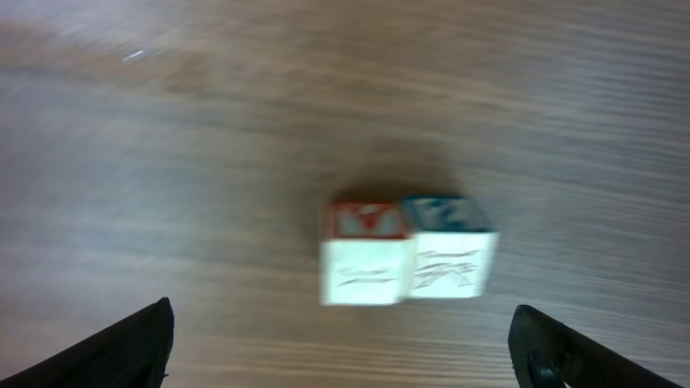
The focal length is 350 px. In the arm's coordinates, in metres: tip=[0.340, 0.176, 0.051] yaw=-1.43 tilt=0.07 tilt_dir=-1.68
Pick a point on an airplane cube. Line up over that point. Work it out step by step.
Airplane cube: at (456, 237)
Going straight down, the gripper lands at: (336, 254)
Error right in the image ≈ 0.043 m
Error up in the image ≈ 0.005 m
Image right, in the arm's axes = (cos(yaw), sin(yaw)) = (cos(-1.43), sin(-1.43)) = (0.140, -0.990)
Image up, in the arm's axes = (-sin(yaw), cos(yaw)) = (0.990, 0.140)
Move = error right · image right + error up · image up = 0.043 · (0.140, -0.990) + 0.005 · (0.990, 0.140) = (0.011, -0.042) m
New position = tip + move = (0.340, 0.176) + (0.011, -0.042) = (0.351, 0.134) m
Length of the move = √(0.011² + (-0.042)²) = 0.043 m
Already lined up (within 0.02 m)? 0.043 ≥ 0.02, so no
